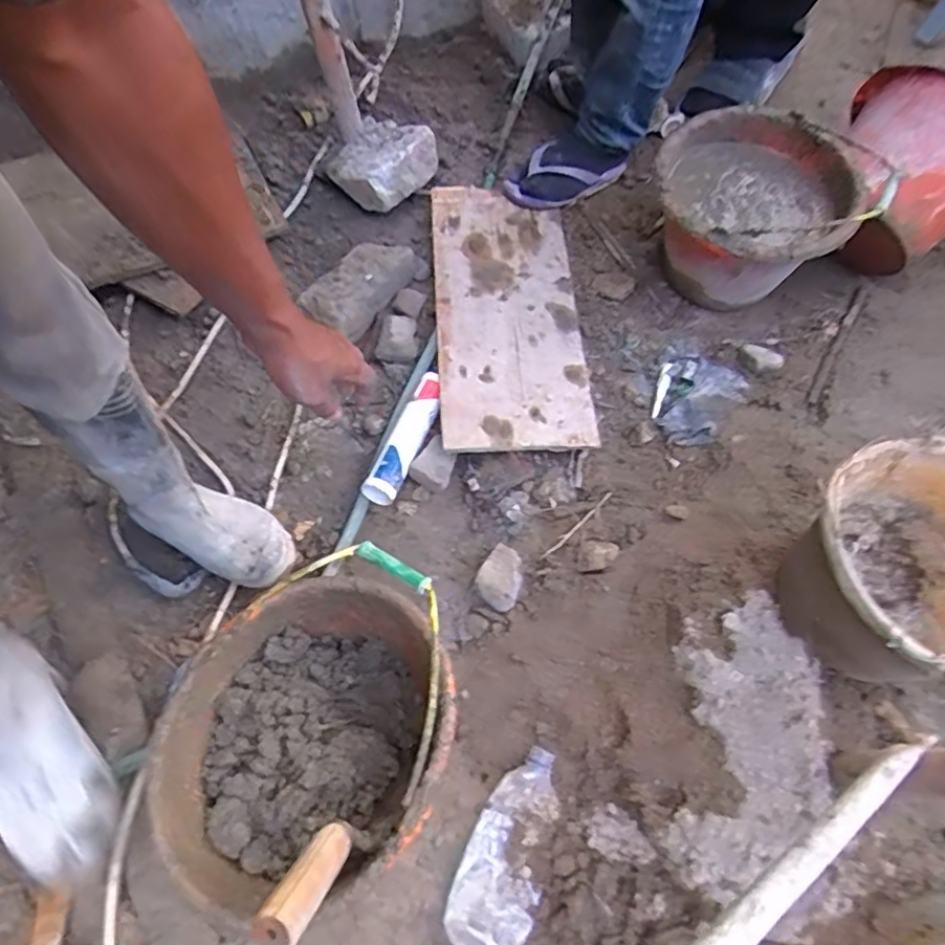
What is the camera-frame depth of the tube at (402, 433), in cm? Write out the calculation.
Opposite edges: (439, 377), (371, 503)
Physical size parallel to the image plane ≈ 21.2 cm
Apparent size = √((439 - 371)² + (503 - 377)²) = 143 px
Focal length ≈ 650 px
Distance = focal length × physical size / apparent size = 650 × 21.2 / 143 = 96.4 cm
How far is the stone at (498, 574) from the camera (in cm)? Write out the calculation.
Opposite edges: (499, 543), (500, 614)
Physical size parallel to the image plane ≈ 9.6 cm
Apparent size = √((500 - 499)² + (614 - 543)²) = 71 px
Distance = focal length × physical size / apparent size = 650 × 9.6 / 71 = 87.9 cm
